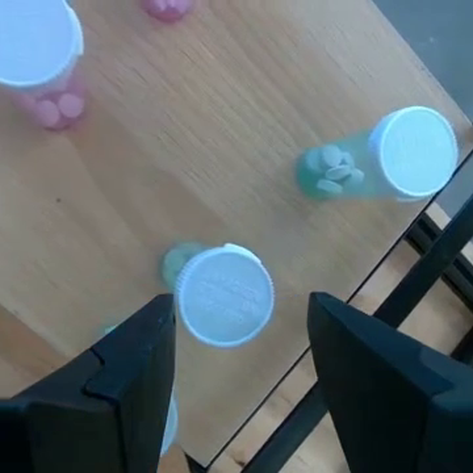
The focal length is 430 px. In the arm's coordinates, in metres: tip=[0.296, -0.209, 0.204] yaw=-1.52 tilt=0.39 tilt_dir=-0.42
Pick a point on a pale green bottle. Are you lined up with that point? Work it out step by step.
Pale green bottle: pixel (225, 292)
Going straight down, the gripper lands at: (245, 306)
Error right in the image ≈ -0.005 m
Error up in the image ≈ 0.004 m
Image right, in the arm's axes = (cos(yaw), sin(yaw)) = (cos(-1.52), sin(-1.52)) = (0.051, -0.999)
Image up, in the arm's axes = (-sin(yaw), cos(yaw)) = (0.999, 0.051)
Move = error right × image right + error up × image up = -0.005 × (0.051, -0.999) + 0.004 × (0.999, 0.051) = (0.004, 0.005) m
Target = tip + move = (0.296, -0.209) + (0.004, 0.005) = (0.300, -0.204) m
Distance to move = √(0.004² + 0.005²) = 0.006 m
Lined up (within 0.02 m)? 0.006 < 0.02, so yes
